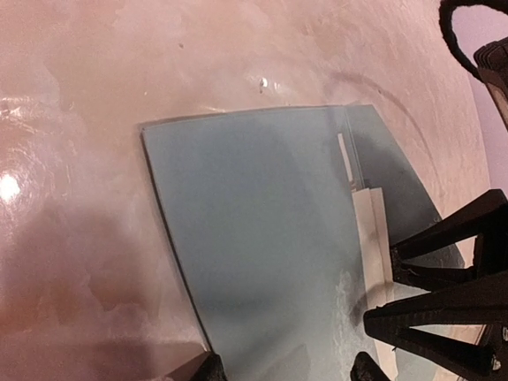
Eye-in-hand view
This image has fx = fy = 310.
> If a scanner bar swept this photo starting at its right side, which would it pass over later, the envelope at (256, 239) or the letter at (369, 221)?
The envelope
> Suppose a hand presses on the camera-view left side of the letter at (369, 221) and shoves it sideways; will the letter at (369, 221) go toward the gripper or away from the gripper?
Away from the gripper
